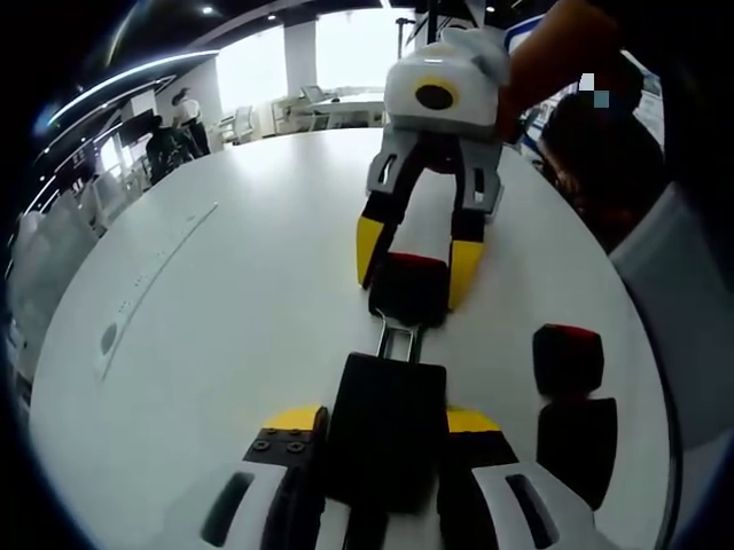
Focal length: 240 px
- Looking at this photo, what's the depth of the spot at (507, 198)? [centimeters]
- 28.8 cm
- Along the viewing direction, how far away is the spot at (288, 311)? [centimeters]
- 17.1 cm
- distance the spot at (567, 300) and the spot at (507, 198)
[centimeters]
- 18.1 cm
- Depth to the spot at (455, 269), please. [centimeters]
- 15.7 cm
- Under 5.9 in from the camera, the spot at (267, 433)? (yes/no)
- yes
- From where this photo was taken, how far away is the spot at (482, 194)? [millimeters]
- 150 mm
